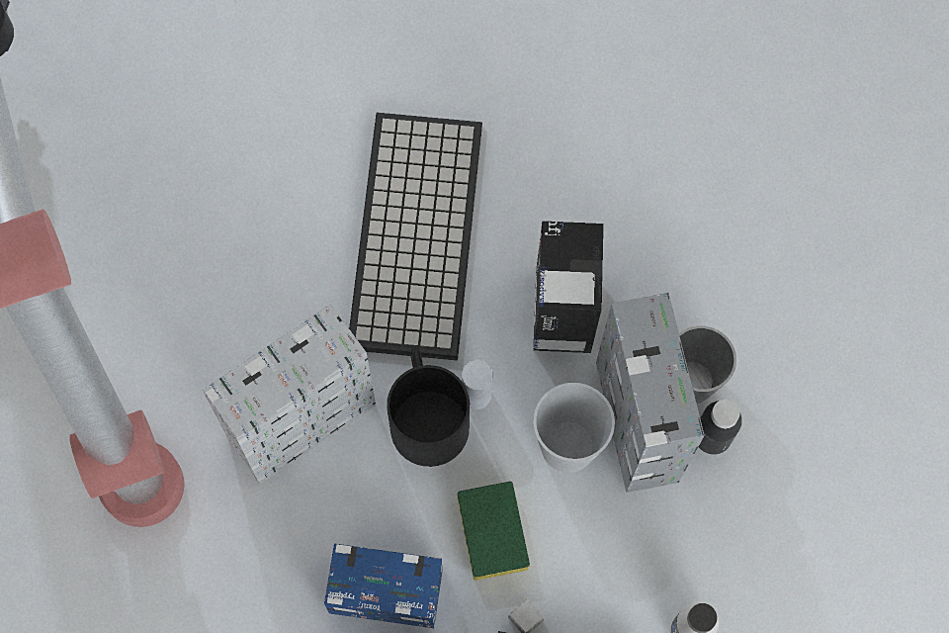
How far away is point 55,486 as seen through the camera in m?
1.993

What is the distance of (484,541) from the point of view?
1948 millimetres

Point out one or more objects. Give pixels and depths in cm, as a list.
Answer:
- block [526,617]: 192.7 cm
- mug [428,413]: 201.9 cm

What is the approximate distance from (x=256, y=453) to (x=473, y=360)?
26.4 cm

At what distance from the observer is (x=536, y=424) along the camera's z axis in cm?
190.3

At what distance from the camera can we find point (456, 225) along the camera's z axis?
2077mm

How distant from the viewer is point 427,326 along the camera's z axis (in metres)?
2.038

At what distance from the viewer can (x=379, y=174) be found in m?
2.098

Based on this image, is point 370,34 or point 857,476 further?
point 370,34

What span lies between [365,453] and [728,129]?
59.7cm

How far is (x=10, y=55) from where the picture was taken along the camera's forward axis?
85.02 inches

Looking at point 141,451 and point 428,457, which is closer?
point 141,451

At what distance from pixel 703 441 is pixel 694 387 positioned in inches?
3.06

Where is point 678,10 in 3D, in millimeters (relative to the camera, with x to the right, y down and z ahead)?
(256, -383, 2186)

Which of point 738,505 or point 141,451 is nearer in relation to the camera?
point 141,451

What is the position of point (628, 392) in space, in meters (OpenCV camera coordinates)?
(0.161, 0.079, 1.833)

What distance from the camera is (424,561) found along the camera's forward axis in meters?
1.892

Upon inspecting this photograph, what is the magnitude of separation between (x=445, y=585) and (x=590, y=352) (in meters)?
0.320
